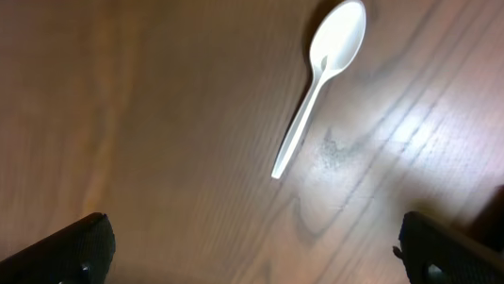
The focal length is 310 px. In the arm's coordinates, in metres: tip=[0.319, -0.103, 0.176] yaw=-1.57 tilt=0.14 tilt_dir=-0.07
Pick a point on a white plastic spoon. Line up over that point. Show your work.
White plastic spoon: at (340, 32)
Going straight down, the gripper lands at: (250, 104)
Error right in the image ≈ 0.071 m
Error up in the image ≈ 0.062 m
Image right, in the arm's axes = (cos(yaw), sin(yaw)) = (cos(-1.57), sin(-1.57)) = (0.001, -1.000)
Image up, in the arm's axes = (-sin(yaw), cos(yaw)) = (1.000, 0.001)
Move = error right · image right + error up · image up = 0.071 · (0.001, -1.000) + 0.062 · (1.000, 0.001) = (0.062, -0.071) m
New position = tip + move = (0.319, -0.103) + (0.062, -0.071) = (0.381, -0.174) m
Distance to move = √(0.062² + (-0.071)²) = 0.094 m
Lined up to begin with (within 0.02 m)? 0.094 ≥ 0.02, so no
